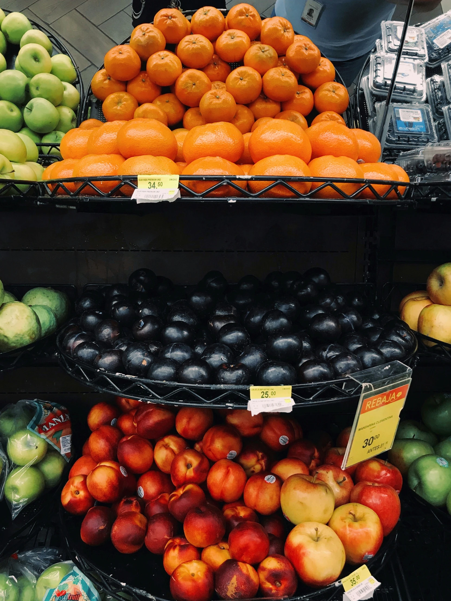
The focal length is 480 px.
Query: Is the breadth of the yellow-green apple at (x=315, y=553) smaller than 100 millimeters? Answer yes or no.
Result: yes
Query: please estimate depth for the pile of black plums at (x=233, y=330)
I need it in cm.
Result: That's 65.1 centimeters.
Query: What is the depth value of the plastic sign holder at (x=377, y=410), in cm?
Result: I'd estimate 57.7 centimeters.
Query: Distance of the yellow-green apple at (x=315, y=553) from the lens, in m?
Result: Its depth is about 0.591 meters.
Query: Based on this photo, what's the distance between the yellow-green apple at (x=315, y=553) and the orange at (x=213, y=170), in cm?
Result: Straight line: 49.3 centimeters.
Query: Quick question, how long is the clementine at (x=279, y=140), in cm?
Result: Estimated 8.1 centimeters.
